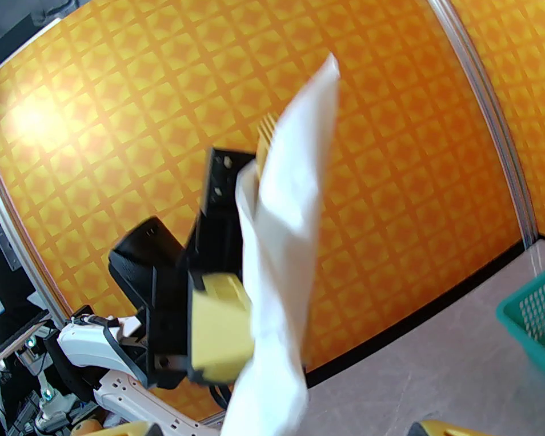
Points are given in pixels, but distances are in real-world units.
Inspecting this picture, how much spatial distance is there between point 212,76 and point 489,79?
23.23 inches

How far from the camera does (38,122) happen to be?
631 mm

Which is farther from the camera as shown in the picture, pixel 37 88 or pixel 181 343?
pixel 37 88

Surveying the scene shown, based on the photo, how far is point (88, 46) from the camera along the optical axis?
0.63 meters

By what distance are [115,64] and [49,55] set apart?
15.6cm

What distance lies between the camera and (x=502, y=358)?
0.51 meters

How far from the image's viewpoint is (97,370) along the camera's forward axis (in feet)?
1.53

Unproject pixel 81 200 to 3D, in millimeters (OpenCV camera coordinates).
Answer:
(-365, -38, 669)

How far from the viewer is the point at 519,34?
0.54 m

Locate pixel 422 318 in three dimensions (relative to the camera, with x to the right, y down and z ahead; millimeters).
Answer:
(332, 219, 781)

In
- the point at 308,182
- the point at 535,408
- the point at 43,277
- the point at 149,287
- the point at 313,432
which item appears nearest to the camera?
the point at 308,182

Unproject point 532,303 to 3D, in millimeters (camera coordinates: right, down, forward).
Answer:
(404, 126, 479)

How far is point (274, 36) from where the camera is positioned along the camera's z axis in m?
0.67

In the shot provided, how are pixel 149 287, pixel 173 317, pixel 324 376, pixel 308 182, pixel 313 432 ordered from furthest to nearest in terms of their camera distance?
pixel 324 376, pixel 313 432, pixel 149 287, pixel 173 317, pixel 308 182

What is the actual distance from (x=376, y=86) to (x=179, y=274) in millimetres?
634

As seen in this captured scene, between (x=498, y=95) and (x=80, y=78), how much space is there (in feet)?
2.85

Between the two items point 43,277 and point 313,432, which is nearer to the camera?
point 313,432

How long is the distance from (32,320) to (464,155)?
3.482ft

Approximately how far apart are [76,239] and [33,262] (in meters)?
0.11

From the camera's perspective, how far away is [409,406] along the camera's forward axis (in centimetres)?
53.3

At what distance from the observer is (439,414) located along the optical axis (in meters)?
0.48

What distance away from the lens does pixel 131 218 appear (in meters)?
0.69
